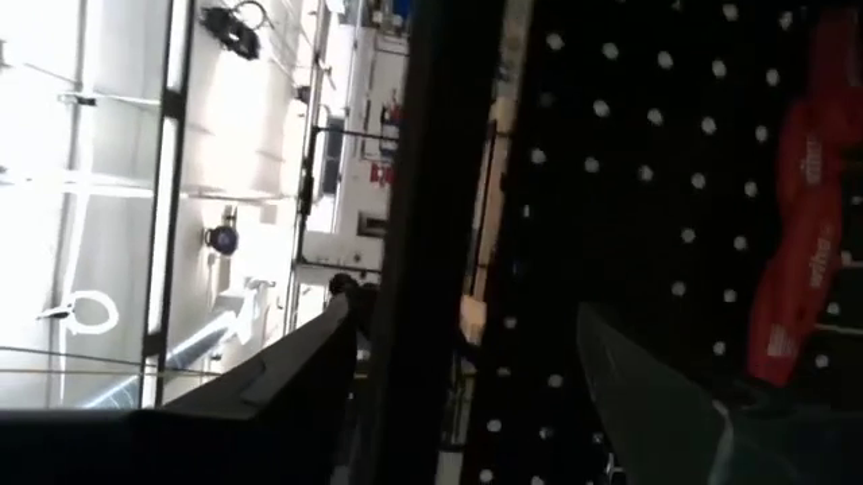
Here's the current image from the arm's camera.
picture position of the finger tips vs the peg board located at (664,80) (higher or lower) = lower
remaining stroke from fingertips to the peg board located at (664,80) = 17.1 centimetres
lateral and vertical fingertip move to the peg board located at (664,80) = 12.1 centimetres to the right and 6.0 centimetres up
